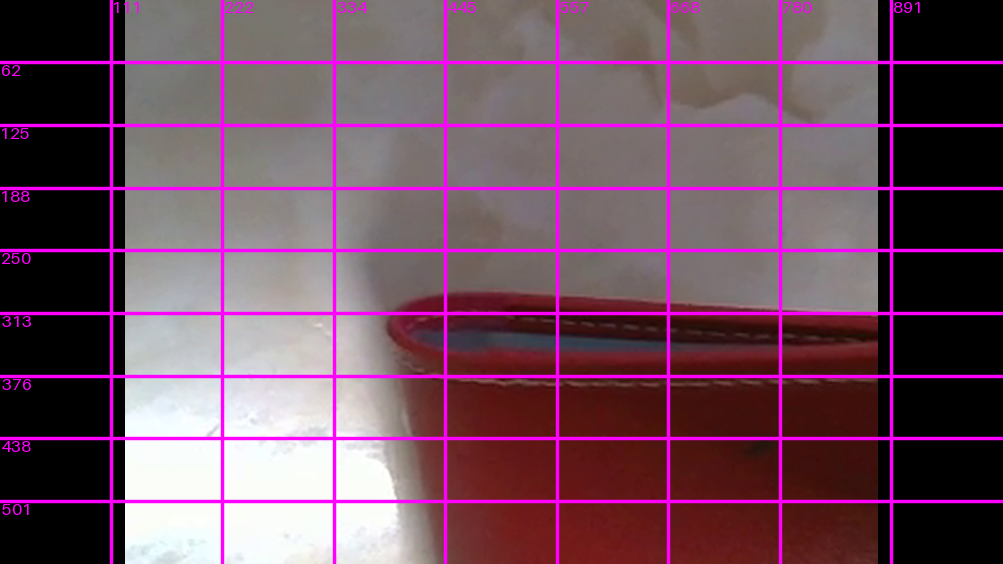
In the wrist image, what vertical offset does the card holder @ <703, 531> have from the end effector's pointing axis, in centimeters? down 0.5
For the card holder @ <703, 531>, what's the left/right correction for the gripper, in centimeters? right 1.9
